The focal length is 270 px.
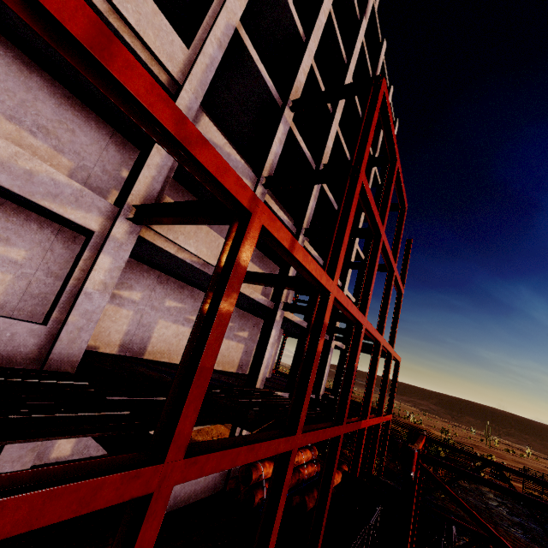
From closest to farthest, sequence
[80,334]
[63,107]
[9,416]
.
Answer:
[9,416] → [80,334] → [63,107]

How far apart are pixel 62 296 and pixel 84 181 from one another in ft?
18.0

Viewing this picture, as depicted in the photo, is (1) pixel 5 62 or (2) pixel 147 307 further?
(2) pixel 147 307

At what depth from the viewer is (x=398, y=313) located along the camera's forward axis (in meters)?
18.0

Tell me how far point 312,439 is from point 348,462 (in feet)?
50.2

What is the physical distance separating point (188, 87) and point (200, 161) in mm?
5826

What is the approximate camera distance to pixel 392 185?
12.6 m

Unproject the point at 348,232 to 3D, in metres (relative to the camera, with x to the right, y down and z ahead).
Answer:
(2.24, -1.25, 8.27)

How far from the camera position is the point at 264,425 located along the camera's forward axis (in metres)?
6.07

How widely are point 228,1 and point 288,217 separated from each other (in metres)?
13.0

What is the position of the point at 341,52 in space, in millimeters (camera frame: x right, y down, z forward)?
(4067, -13392, 16578)

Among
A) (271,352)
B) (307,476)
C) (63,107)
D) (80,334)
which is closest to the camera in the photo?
(80,334)

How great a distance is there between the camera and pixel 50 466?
9.10ft

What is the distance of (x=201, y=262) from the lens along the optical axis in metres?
9.08

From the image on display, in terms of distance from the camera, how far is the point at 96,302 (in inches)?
246

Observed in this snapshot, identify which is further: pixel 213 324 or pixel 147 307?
pixel 147 307

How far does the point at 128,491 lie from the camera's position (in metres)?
3.12

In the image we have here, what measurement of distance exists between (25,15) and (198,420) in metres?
5.80

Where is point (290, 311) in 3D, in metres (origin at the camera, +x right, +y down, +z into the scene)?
(0.77, 1.71, 12.61)

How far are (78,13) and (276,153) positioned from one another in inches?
382

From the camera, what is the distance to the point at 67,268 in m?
9.24

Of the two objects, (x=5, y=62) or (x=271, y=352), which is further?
(x=271, y=352)

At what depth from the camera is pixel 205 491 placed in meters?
10.1
